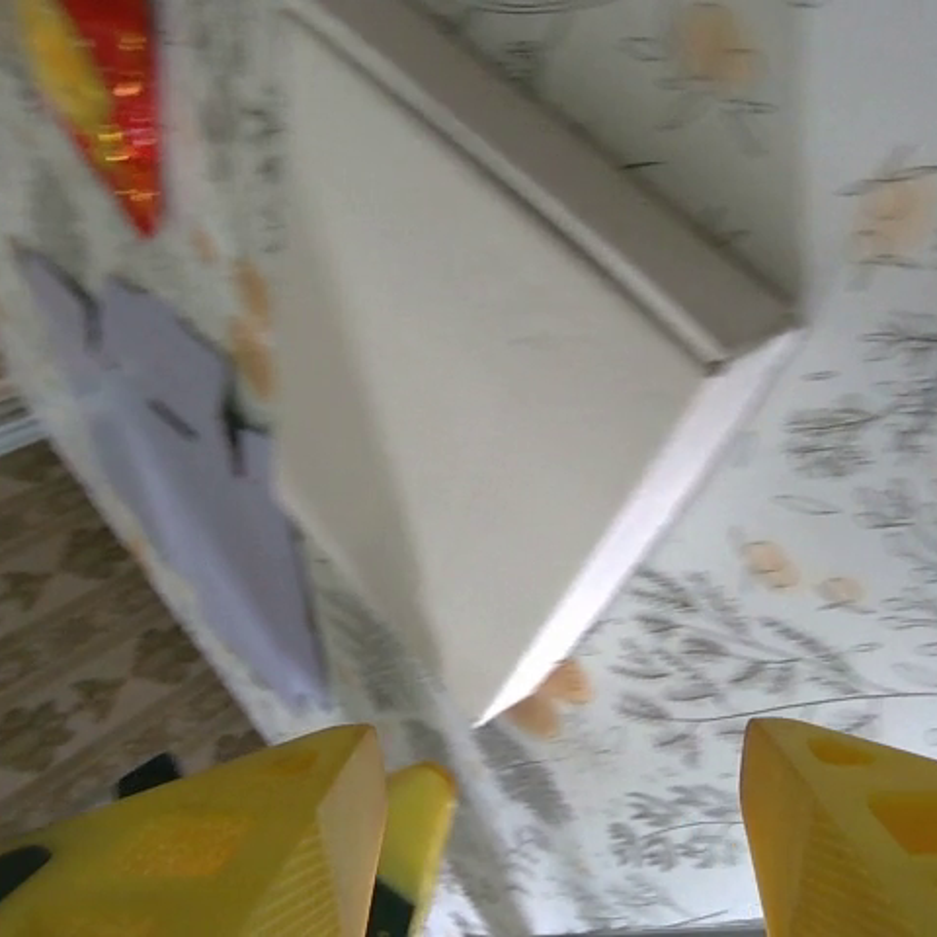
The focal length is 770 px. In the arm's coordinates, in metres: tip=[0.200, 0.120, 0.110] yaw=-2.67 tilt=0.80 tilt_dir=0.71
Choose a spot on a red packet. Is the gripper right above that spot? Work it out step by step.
Red packet: at (90, 47)
Spot straight below the gripper: (907, 440)
Gap right in the picture ~ -0.303 m
Gap up in the picture ~ 0.053 m
Picture right, in the arm's axes = (cos(yaw), sin(yaw)) = (cos(-2.67), sin(-2.67)) = (-0.891, -0.454)
Picture up, in the arm's axes = (-sin(yaw), cos(yaw)) = (0.454, -0.891)
Move = gap right * picture right + gap up * picture up = -0.303 * (-0.891, -0.454) + 0.053 * (0.454, -0.891) = (0.294, 0.090) m
Target = tip + move = (0.200, 0.120) + (0.294, 0.090) = (0.494, 0.210) m
Length of the move = sqrt(0.294**2 + 0.090**2) = 0.307 m
Lined up (within 0.02 m)? 0.307 >= 0.02, so no
